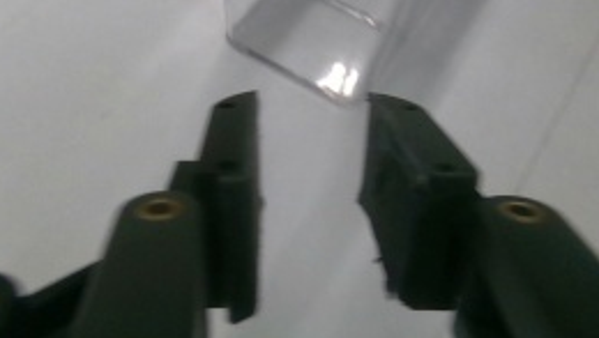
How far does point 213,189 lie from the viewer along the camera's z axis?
0.08m

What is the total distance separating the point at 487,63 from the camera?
20.0 cm

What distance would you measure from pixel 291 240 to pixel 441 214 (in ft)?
0.27

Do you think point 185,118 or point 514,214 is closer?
point 514,214

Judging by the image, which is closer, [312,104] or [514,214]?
[514,214]

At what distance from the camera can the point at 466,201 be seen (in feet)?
0.28

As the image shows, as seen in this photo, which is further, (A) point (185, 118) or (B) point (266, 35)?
(B) point (266, 35)

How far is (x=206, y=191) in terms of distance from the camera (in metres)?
0.08

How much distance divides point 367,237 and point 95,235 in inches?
3.41

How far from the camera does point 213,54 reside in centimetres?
19.2

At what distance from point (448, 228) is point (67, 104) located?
0.14 metres

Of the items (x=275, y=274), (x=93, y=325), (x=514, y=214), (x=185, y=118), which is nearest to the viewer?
(x=93, y=325)

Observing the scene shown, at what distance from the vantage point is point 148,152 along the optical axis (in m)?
0.17

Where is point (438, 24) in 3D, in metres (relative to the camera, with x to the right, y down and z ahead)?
(0.056, -0.059, 0.207)

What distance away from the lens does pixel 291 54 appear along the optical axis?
0.637ft

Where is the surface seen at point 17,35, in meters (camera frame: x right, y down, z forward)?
(-0.108, -0.051, 0.188)

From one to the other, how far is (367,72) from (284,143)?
0.04m

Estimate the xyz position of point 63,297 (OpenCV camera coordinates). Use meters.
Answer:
(-0.034, 0.019, 0.070)

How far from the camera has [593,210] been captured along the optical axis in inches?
6.84

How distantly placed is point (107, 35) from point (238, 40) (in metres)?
0.05

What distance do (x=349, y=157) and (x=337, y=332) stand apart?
0.06 m

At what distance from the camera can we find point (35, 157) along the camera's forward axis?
16.5 cm

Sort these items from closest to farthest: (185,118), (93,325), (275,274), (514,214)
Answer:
(93,325), (514,214), (275,274), (185,118)
